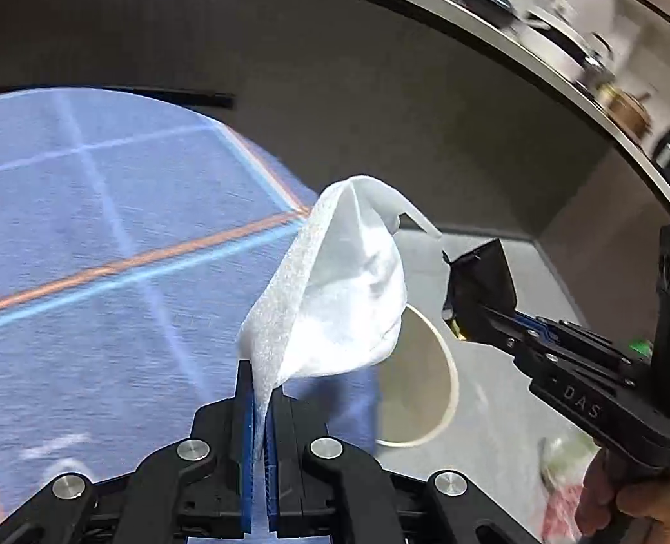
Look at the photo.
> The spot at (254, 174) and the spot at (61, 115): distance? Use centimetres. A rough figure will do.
approx. 22 cm
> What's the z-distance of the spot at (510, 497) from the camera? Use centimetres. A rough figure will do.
approx. 96 cm
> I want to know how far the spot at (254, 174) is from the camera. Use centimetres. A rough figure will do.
approx. 37 cm
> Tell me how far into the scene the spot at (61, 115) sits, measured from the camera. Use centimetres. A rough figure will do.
approx. 32 cm
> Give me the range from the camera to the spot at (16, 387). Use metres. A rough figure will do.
approx. 0.16 m
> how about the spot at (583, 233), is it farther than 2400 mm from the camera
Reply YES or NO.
NO
